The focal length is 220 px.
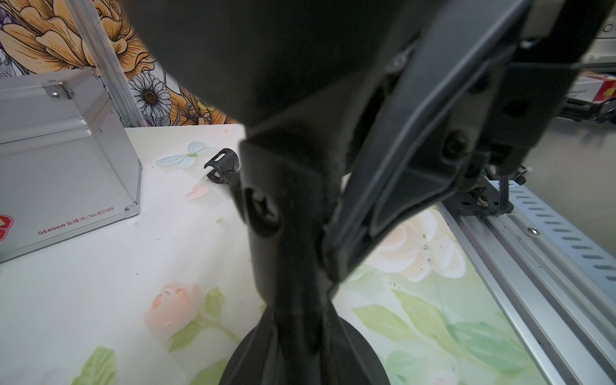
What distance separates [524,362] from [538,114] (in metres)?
0.175

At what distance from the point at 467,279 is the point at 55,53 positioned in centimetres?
86.1

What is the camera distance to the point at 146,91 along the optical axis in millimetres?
644

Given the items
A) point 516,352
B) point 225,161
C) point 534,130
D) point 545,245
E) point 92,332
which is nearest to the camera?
point 534,130

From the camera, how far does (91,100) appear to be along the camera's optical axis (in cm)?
27.2

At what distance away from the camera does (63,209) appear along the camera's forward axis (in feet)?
0.851

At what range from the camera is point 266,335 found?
7.1cm

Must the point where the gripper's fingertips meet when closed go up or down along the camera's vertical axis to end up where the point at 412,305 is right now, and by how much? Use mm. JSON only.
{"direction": "down", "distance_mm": 45}

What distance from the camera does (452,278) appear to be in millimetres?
202

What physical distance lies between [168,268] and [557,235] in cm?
41.9

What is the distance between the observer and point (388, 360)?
0.156 meters

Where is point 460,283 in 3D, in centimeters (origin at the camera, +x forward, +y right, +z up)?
(19.8, 14.6, -8.4)

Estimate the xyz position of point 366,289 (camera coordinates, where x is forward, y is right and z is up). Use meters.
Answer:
(0.199, 0.060, -0.089)

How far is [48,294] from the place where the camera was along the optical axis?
0.217 meters

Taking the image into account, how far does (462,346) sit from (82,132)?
40.5cm

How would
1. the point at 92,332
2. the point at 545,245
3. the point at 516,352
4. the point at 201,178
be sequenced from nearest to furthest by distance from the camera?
the point at 516,352 < the point at 92,332 < the point at 545,245 < the point at 201,178

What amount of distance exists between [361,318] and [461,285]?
0.100 metres

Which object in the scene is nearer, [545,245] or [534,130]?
[534,130]

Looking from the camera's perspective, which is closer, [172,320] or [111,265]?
[172,320]

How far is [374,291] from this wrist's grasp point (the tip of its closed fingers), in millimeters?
129

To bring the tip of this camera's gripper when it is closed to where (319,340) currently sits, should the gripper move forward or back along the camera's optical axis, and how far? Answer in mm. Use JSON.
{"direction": "back", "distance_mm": 17}

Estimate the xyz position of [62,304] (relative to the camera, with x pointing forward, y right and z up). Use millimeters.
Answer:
(207, -230, -107)

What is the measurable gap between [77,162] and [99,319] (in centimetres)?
16.6

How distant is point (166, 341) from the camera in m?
0.176

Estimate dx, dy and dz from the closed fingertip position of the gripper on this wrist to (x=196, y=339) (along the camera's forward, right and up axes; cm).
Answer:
(8.1, -8.6, -6.6)

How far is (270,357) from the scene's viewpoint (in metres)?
0.066

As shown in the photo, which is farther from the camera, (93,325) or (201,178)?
(201,178)
